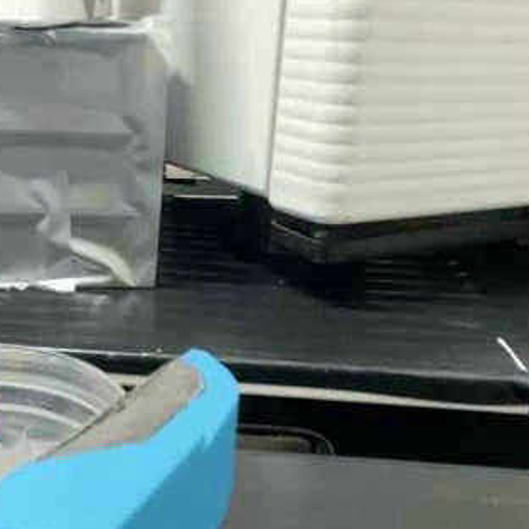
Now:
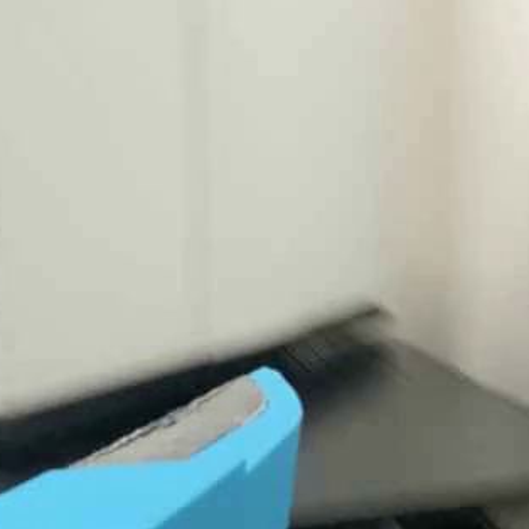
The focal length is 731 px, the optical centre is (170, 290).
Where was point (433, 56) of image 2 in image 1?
out of view
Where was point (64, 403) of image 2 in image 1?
[392, 223]
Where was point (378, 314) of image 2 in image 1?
out of view
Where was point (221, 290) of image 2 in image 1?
out of view
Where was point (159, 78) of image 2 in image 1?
out of view
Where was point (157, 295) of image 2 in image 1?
[518, 115]
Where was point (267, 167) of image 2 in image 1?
out of view
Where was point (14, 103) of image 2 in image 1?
out of view
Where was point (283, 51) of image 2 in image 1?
out of view
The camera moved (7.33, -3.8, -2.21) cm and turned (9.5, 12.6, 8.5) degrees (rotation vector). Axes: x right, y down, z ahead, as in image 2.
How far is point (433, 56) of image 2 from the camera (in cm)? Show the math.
Same point in image 1: out of view, so can't triangulate
Estimated depth: about 49.8 cm
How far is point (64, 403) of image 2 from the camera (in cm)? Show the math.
Same point in image 1: (392, 223)
Lens distortion: small
With the camera's turn undone = (392, 223) rotated by (-9.5, -12.6, -8.5) degrees = (222, 326)
Shift in x = 222 - 64 = 158 px
Pixels from centre = 222 - 170 = 52 px
Depth = (focal length * move right - pixels from centre * move ahead) / shift = (731 * 7.33 - 52 * (-2.21)) / 158 = (5358.23 - (-114.92)) / 158 = 5473.15 / 158 = 34.6 cm
